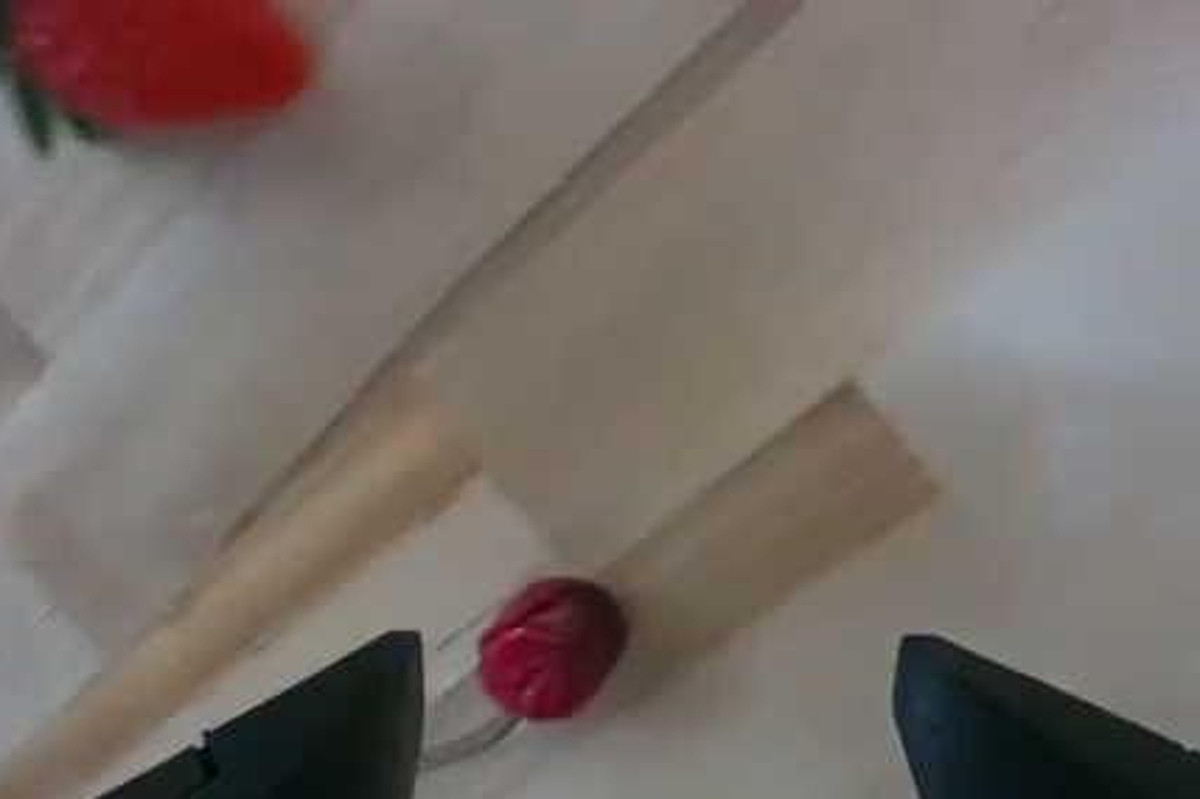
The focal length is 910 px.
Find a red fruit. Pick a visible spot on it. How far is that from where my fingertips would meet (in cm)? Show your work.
Where the fingertips would meet: pixel (663, 673), depth ≈ 11.0 cm
Red fruit: pixel (138, 60), depth ≈ 12.2 cm
Ahead = object depth - fingertip depth = 12.2 - 11.0 = 1.2 cm
Right of the fingertips ≈ -7.0 cm
Down from the fingertips ≈ -8.0 cm
Total distance = √(ahead² + right² + down²) = √(1.2² + (-7.0)² + (-8.0)²) = 10.7 cm
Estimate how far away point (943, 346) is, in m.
0.13
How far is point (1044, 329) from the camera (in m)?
0.13
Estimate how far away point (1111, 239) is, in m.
0.12
